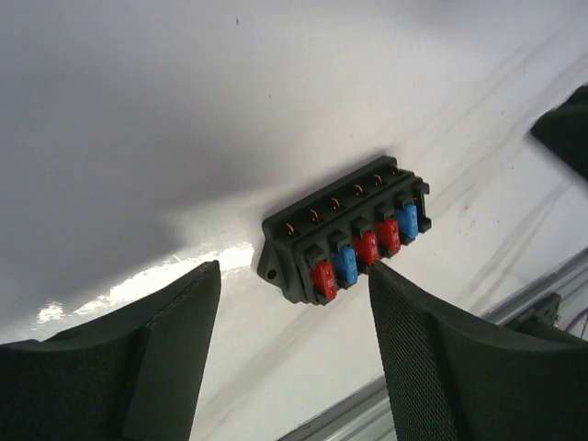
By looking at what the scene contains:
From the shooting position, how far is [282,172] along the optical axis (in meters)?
0.18

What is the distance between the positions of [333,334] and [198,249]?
0.389 ft

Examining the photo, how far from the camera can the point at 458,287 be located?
0.33 m

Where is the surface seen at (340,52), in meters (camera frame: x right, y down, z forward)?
(0.023, -0.085, 0.179)

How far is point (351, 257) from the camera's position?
170 mm

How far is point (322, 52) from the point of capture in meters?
0.17

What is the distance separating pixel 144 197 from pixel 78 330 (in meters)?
0.07

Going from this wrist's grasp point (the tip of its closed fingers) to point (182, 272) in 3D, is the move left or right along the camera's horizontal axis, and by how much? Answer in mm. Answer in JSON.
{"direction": "left", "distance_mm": 44}

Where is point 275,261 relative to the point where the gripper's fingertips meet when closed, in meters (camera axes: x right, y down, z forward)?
(-0.003, 0.002, 0.031)

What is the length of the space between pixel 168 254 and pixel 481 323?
12.3 centimetres

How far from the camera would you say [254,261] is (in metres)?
0.18

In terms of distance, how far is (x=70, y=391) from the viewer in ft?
0.18

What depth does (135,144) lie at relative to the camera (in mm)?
137

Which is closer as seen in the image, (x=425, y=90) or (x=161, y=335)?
(x=161, y=335)

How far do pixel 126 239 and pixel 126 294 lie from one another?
24 millimetres

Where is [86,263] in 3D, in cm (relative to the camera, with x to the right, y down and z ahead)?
(-8.0, 1.6, 13.8)

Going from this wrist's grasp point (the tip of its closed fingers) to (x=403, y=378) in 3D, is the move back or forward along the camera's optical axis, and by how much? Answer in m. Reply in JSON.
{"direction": "back", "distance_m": 0.049}

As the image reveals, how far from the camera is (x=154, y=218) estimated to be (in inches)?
5.85

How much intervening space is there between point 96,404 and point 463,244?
306mm

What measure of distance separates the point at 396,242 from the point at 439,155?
9.9 cm

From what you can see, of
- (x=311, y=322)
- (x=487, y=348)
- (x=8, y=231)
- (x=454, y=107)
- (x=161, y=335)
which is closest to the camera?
(x=487, y=348)

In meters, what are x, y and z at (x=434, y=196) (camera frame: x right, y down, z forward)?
(0.102, -0.019, 0.262)

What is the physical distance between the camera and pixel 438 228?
0.910ft

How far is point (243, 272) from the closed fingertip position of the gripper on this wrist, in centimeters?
3.8

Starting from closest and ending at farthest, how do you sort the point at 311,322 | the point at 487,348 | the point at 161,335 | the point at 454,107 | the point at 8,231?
the point at 487,348, the point at 161,335, the point at 8,231, the point at 311,322, the point at 454,107

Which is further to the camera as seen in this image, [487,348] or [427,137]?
[427,137]

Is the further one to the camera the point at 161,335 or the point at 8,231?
the point at 8,231
